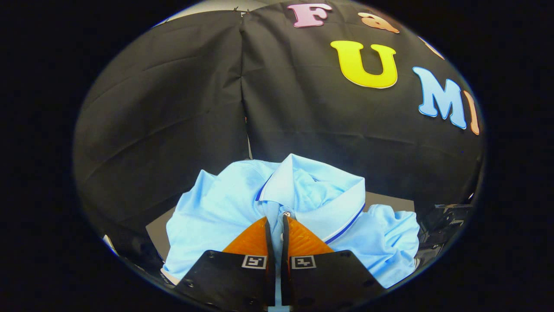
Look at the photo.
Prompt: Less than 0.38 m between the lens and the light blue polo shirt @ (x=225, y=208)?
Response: Yes

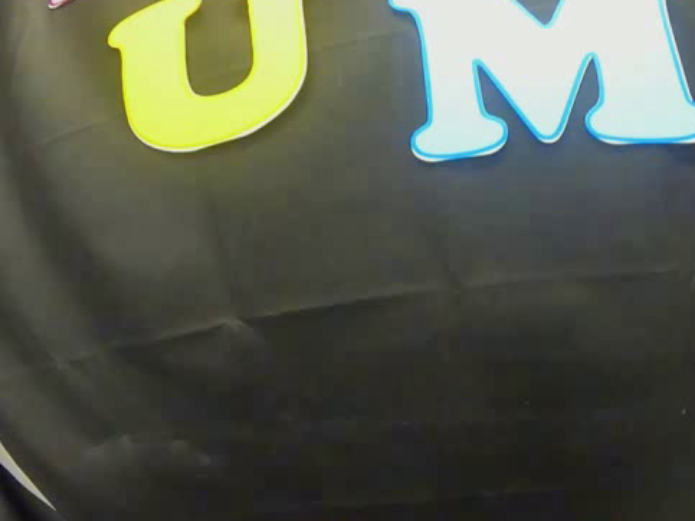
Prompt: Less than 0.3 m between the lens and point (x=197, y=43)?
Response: No

